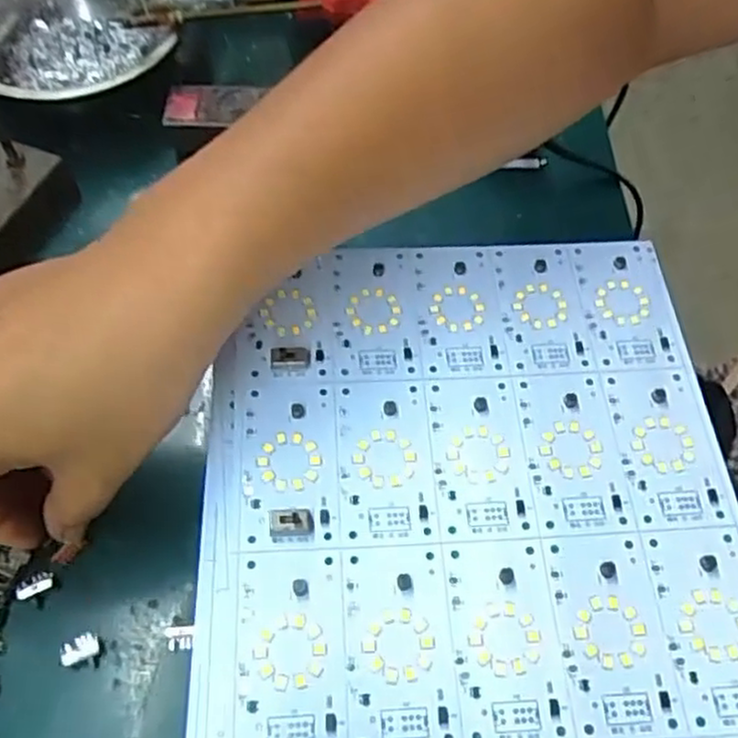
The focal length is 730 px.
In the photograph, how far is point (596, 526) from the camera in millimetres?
237

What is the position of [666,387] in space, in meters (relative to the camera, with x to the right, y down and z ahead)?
(0.107, 0.007, 0.262)

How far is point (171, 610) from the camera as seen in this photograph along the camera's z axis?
28.0 cm

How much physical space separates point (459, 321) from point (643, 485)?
0.087m

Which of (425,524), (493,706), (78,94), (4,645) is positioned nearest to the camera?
(493,706)

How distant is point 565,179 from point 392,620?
0.266 m

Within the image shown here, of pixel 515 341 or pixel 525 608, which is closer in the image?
pixel 525 608

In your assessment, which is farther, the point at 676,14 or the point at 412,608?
the point at 676,14

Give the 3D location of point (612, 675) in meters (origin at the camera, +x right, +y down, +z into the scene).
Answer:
(0.071, 0.090, 0.214)

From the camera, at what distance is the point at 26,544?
0.274m

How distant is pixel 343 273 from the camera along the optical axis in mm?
282

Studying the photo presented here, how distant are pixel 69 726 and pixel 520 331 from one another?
21.6 cm

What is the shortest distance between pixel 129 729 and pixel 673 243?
54.28 inches

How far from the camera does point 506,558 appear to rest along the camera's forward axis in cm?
23.2

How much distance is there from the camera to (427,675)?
214 millimetres

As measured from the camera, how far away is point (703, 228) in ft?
4.539

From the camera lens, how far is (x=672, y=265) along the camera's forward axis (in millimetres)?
1434

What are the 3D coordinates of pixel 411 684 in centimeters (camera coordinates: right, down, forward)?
(1.2, 9.2, 21.2)

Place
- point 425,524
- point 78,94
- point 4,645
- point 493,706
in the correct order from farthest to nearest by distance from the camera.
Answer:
point 78,94
point 4,645
point 425,524
point 493,706

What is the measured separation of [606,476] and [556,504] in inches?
0.82

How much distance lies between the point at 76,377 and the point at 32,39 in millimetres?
301

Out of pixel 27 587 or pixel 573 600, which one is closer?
pixel 573 600

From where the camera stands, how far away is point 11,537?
26.8cm
